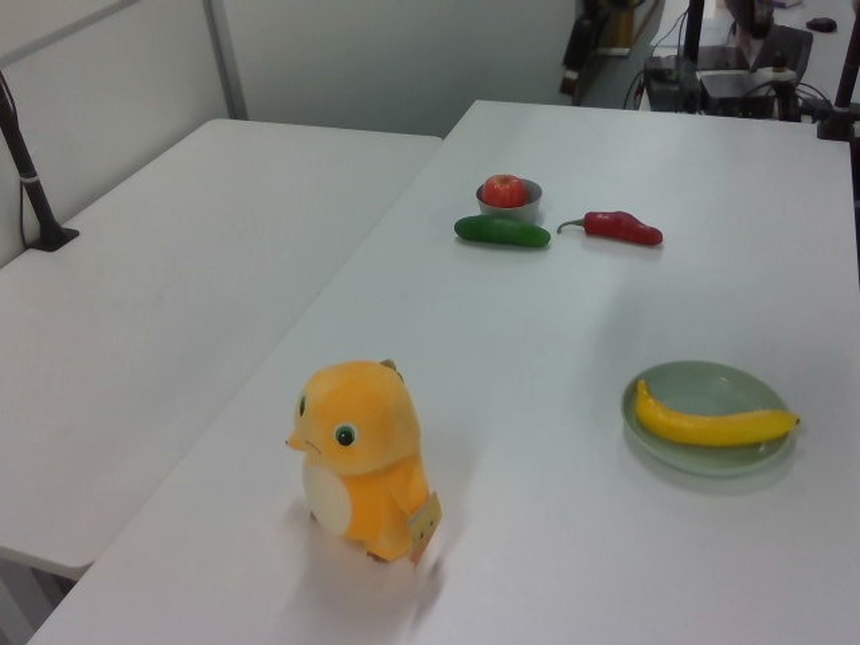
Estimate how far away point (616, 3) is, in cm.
103.0
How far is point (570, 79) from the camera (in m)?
1.082
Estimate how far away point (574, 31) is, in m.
1.030
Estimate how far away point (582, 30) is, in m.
1.026
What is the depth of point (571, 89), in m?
1.089
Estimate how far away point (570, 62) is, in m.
1.053
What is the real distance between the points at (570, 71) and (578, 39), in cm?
4.5
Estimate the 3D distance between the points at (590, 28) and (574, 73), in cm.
6.6
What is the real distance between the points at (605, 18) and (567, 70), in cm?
8.8
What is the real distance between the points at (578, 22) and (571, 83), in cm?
8.4
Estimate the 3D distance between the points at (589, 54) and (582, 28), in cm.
4.9
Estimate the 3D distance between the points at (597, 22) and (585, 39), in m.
0.035
